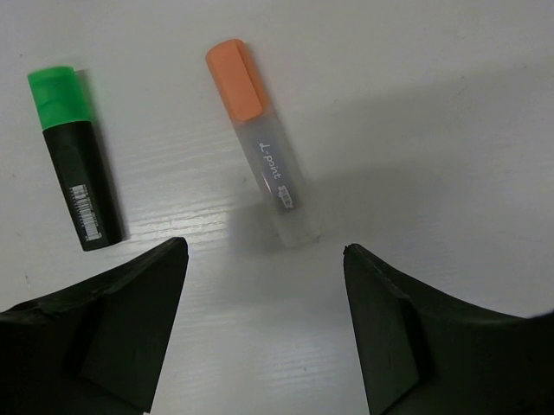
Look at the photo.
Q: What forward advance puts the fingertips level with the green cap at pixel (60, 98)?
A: Around 8.7 centimetres.
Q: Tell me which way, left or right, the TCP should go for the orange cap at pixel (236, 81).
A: Left.
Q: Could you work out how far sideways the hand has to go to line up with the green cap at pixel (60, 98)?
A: 11.8 centimetres to the left.
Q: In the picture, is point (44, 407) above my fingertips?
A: No.
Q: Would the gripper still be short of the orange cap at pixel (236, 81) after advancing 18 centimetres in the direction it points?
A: No.
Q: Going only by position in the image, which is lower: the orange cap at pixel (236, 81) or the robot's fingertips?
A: The robot's fingertips.
